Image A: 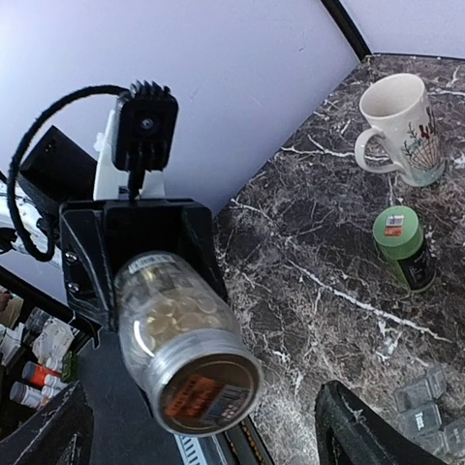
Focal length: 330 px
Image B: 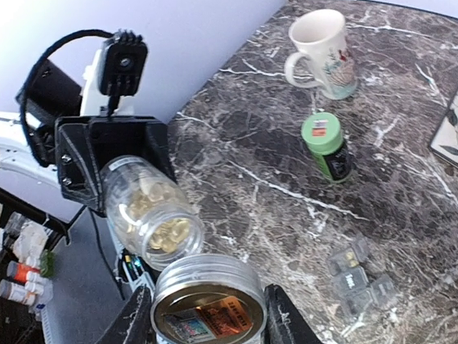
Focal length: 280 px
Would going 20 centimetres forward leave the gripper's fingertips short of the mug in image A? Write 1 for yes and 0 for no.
1

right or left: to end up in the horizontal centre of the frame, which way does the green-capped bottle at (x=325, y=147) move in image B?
left

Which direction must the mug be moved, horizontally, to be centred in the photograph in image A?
left

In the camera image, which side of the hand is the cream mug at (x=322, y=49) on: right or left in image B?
right

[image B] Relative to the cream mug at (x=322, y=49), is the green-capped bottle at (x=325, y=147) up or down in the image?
down

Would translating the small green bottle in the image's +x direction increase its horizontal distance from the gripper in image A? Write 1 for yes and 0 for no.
1

